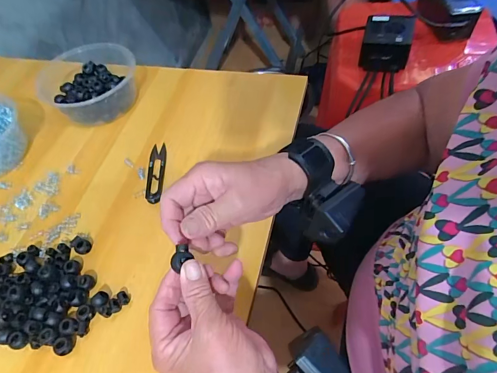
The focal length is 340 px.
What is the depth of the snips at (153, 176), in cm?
43.5
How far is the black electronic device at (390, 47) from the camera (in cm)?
53.1
